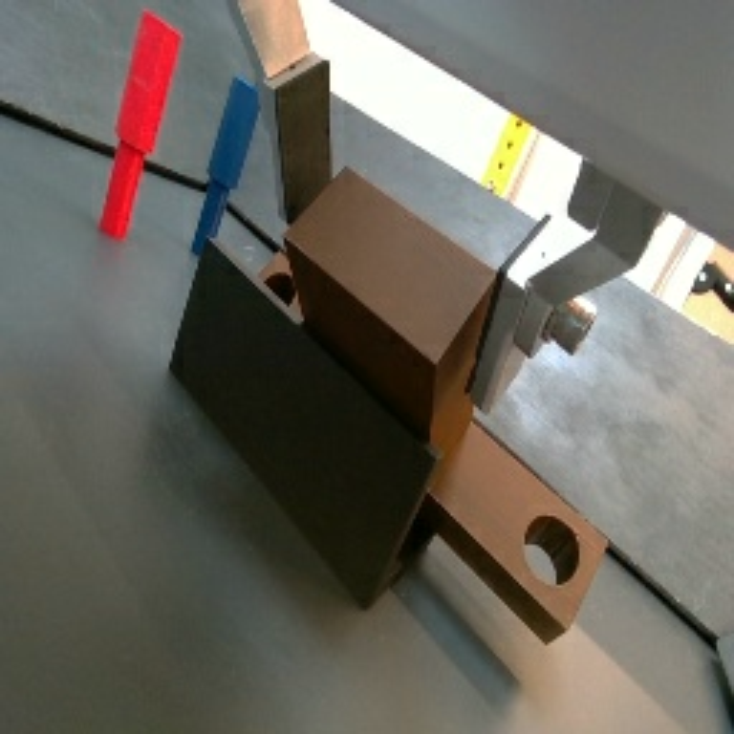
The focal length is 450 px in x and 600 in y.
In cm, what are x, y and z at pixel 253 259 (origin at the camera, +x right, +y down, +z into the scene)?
(-9.6, -7.6, 41.1)

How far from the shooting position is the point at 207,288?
0.189 meters

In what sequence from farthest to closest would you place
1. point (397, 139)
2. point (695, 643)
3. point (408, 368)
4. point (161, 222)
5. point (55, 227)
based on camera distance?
point (397, 139)
point (161, 222)
point (695, 643)
point (55, 227)
point (408, 368)

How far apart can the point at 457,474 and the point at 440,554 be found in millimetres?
41

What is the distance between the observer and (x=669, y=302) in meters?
0.463

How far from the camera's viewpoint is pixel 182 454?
0.164 metres

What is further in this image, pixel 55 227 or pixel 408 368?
pixel 55 227

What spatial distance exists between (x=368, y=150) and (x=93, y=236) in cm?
34.0

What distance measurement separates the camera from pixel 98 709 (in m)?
0.092

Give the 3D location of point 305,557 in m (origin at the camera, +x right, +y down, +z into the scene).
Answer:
(-0.019, 0.049, 0.158)

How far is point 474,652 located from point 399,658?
0.038 m

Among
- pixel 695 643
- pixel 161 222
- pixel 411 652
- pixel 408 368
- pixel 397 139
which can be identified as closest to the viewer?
pixel 408 368

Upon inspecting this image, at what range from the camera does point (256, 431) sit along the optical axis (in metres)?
0.177

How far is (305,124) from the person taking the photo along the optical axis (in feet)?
0.463

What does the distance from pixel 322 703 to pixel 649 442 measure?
0.336 meters

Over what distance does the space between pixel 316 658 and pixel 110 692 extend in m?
0.054

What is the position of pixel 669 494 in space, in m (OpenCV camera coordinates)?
(0.234, 0.070, 0.334)

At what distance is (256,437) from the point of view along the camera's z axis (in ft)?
0.581

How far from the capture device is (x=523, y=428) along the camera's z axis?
1.192 feet

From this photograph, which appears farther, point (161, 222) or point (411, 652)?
point (161, 222)

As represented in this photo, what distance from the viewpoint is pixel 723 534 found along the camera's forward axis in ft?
1.047

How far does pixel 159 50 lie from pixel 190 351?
5.72 inches

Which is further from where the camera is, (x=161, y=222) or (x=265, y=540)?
(x=161, y=222)
